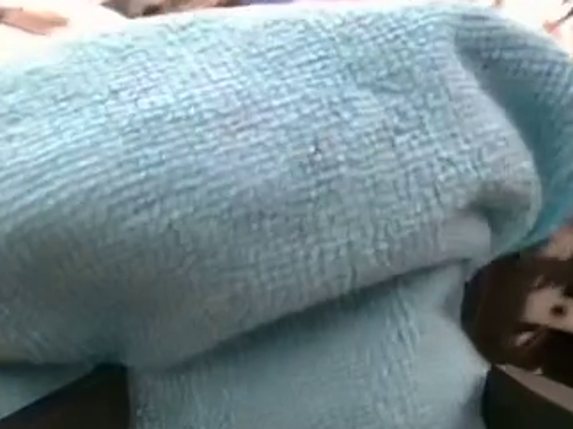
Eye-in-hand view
In this picture, how far from the camera is the blue towel at <201, 197>? No need to be exact.
79 mm
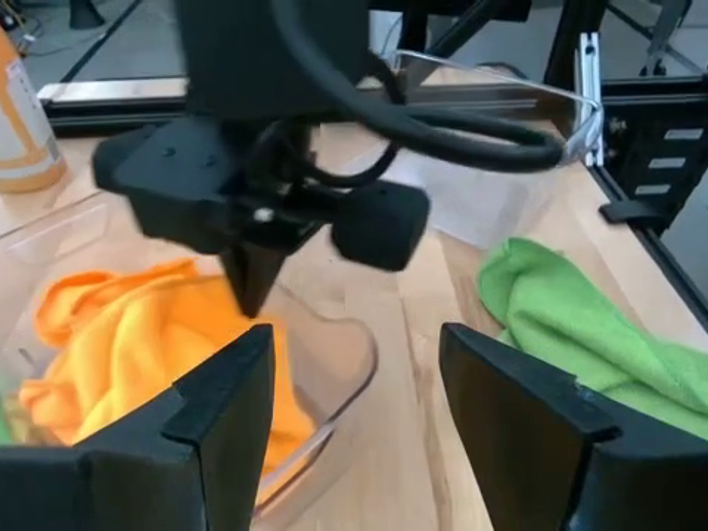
In this picture, how far from the camera is the green cloth at <565, 325>? No need to be exact.
326 mm
